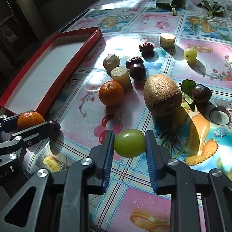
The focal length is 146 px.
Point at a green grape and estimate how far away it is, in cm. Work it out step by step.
Pixel: (129, 145)
Edge pixels: (128, 129), (130, 158)
Size in pixels = √((130 − 128)² + (158 − 129)²) = 29 px
True size ≈ 2.3 cm
Depth = focal length × true size / size in pixels = 146 × 2.3 / 29 = 11.6 cm
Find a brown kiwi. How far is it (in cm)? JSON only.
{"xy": [163, 95], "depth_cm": 16.4}
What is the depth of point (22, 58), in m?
1.248
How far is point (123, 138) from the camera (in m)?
0.110
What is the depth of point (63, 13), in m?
1.539
